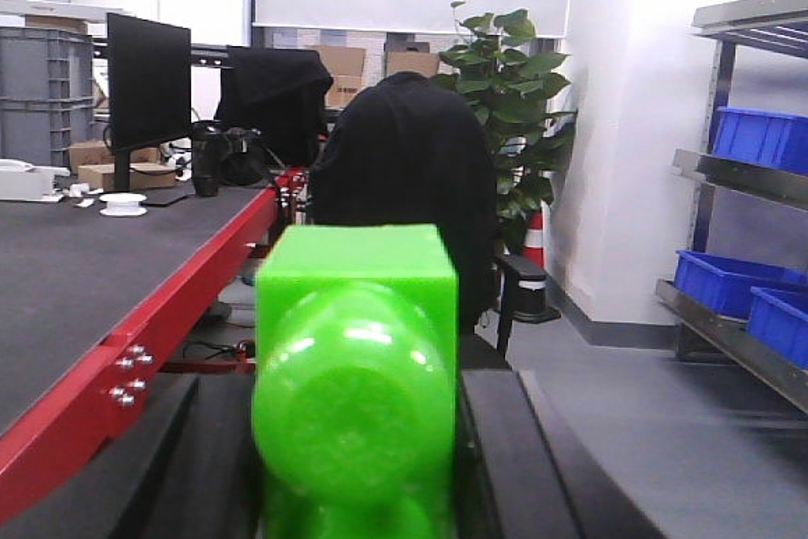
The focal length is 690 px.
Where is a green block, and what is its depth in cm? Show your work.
Position in the image: (356, 302)
Edges: (253, 406), (454, 406)
Span in pixels = 454 − 253 = 201 px
Physical span ≈ 2.6 cm
Depth = focal length × physical span ÷ span in pixels = 690 × 2.6 ÷ 201 = 8.9 cm
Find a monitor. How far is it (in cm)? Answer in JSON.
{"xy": [148, 53], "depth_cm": 170.3}
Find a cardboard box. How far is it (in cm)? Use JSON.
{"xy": [96, 175], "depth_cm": 189.2}
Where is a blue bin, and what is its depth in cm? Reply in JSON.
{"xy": [777, 319], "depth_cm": 207.8}
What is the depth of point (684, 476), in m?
2.014
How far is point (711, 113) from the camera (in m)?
2.656
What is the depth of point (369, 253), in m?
0.110
